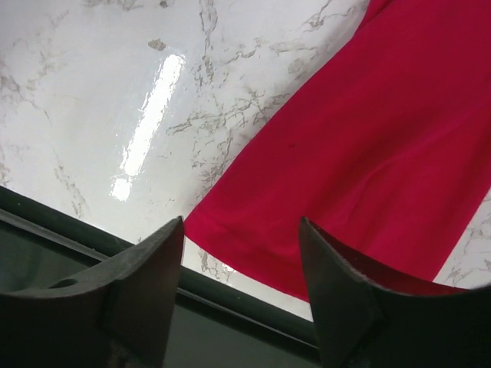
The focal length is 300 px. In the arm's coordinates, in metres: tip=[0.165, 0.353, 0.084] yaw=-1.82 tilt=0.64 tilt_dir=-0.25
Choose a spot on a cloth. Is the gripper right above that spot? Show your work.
Cloth: pixel (376, 152)
Spot straight below the gripper: (240, 196)
Offset right in the image ≈ 0.091 m
Offset up in the image ≈ 0.028 m
Image right, in the arm's axes = (cos(yaw), sin(yaw)) = (cos(-1.82), sin(-1.82)) = (-0.247, -0.969)
Image up, in the arm's axes = (-sin(yaw), cos(yaw)) = (0.969, -0.247)
Move = offset right · image right + offset up · image up = 0.091 · (-0.247, -0.969) + 0.028 · (0.969, -0.247) = (0.005, -0.095) m
Goal = tip + move = (0.165, 0.353) + (0.005, -0.095) = (0.170, 0.258) m
Length of the move = √(0.005² + (-0.095)²) = 0.095 m
Lined up (within 0.02 m)? 0.095 ≥ 0.02, so no
